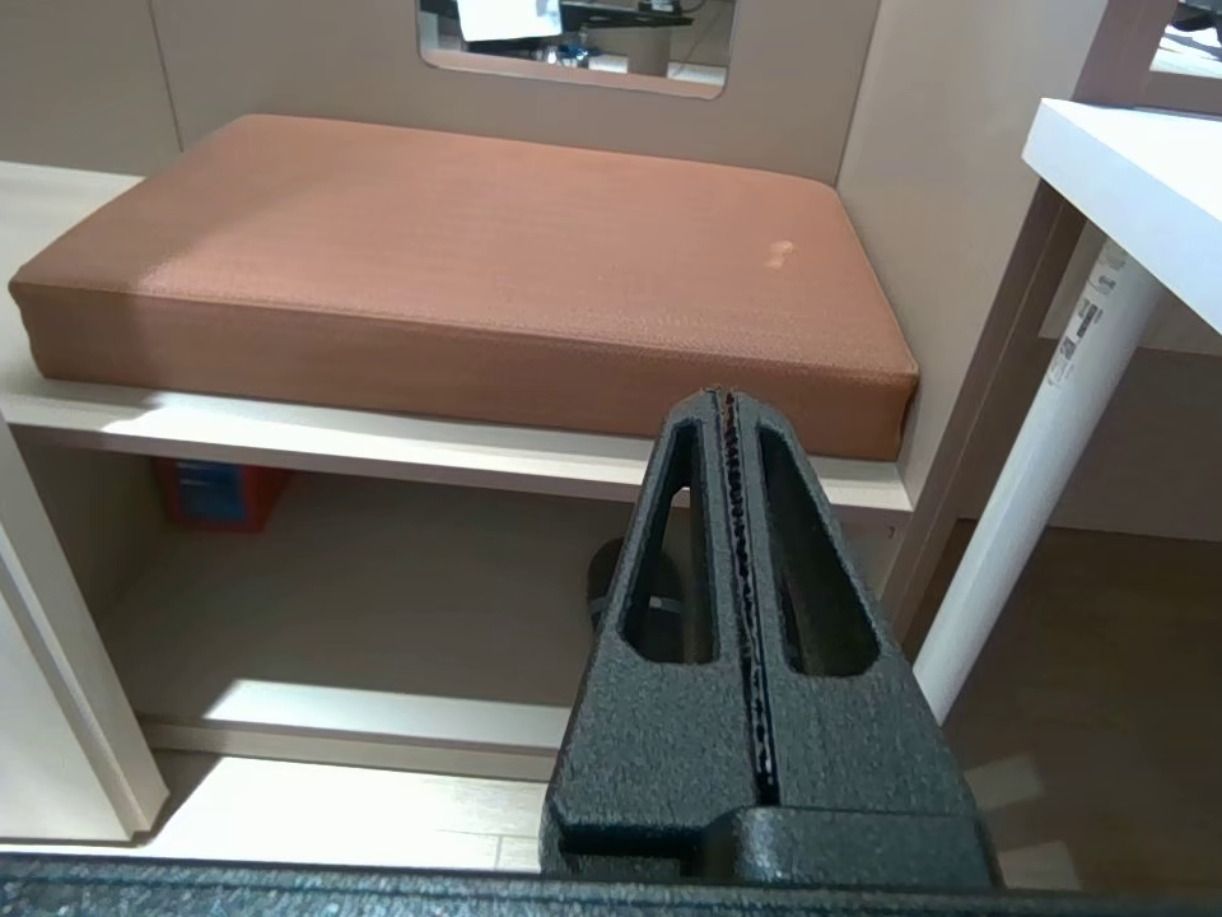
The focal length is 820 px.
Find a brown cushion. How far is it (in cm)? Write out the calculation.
Pixel: (348, 265)
Edge pixels: (62, 236), (893, 319)
Apparent span = sqrt((893 - 62)**2 + (319 - 236)**2) = 835 px
Actual span ~ 64.8 cm
Depth = focal length * actual span / apparent span = 820 * 64.8 / 835 = 63.6 cm
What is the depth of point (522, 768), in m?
0.831
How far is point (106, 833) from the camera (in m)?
0.724
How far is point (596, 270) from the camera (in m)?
0.664
